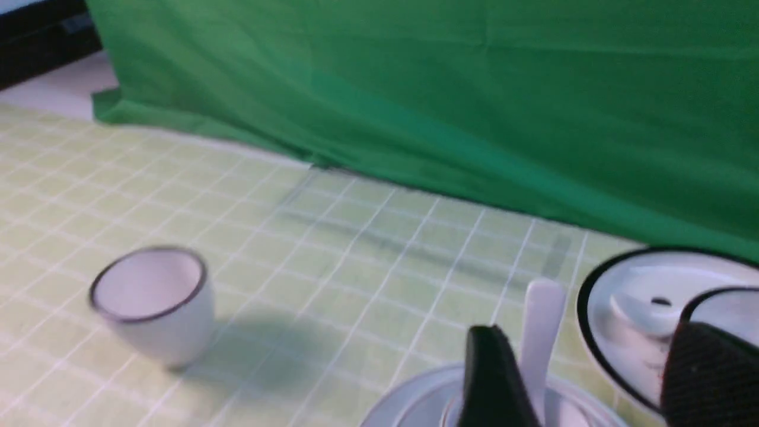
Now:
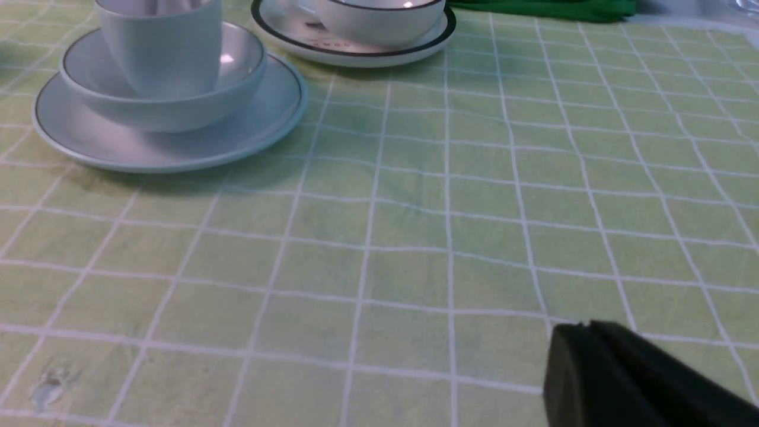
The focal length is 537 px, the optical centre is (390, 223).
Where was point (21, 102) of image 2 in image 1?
out of view
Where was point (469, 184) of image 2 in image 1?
out of view
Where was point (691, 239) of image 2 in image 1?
out of view
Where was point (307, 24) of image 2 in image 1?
[643, 338]
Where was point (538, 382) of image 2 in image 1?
out of view
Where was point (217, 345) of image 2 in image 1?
out of view
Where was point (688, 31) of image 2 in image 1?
out of view
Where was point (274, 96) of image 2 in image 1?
out of view
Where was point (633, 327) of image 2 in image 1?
out of view
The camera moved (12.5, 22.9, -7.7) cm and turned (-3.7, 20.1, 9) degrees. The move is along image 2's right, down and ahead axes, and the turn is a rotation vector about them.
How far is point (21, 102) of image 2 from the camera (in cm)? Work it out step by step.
Match in image 1: out of view, so can't triangulate
Estimated depth ≈ 39.5 cm
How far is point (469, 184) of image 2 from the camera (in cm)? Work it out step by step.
Match in image 1: out of view, so can't triangulate
Estimated depth ≈ 36.9 cm
